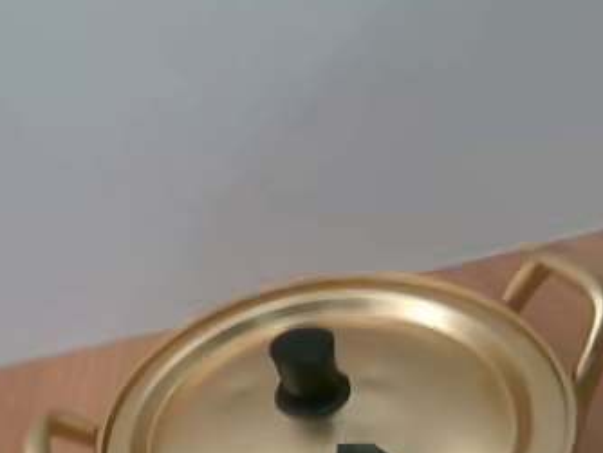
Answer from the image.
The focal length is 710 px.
viewer distance to pixel (515, 179) (cm) = 44
pixel (349, 248) depth from viewpoint (cm) = 44
pixel (477, 0) z-depth (cm) = 39
